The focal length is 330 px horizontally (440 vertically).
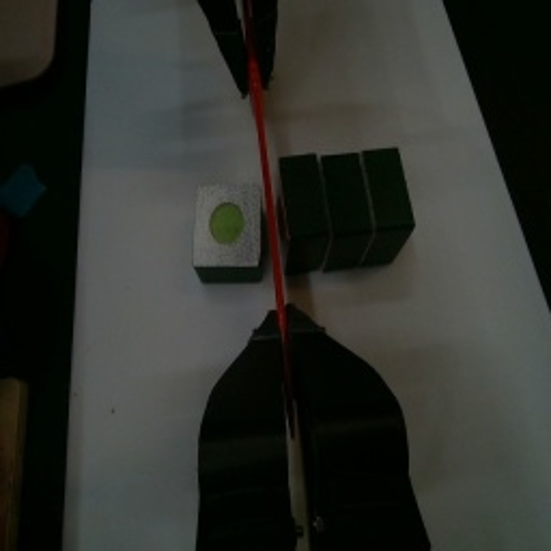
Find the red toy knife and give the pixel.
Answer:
[270, 192]

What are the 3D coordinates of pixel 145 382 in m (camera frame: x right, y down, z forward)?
(-0.070, 0.040, 0.177)

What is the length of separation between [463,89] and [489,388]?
15.1 cm

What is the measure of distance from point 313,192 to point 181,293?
0.085 meters

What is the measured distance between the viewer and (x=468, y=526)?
16.1 cm

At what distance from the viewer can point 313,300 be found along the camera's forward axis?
0.185m

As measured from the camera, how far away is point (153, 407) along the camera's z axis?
0.174m

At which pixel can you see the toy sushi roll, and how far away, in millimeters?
(345, 209), 157 millimeters

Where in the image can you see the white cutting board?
(442, 345)

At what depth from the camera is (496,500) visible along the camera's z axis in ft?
0.538

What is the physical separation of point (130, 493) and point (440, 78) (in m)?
0.269

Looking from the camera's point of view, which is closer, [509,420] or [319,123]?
[509,420]

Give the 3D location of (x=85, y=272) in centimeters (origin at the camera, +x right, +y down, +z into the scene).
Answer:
(-11.1, -0.4, 19.1)

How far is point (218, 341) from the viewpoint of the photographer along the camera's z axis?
0.182 m

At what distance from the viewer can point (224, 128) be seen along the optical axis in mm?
215

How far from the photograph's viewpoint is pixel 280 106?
0.219 m

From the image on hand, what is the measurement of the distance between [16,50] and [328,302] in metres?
0.254

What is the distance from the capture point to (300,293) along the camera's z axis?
18.6 cm
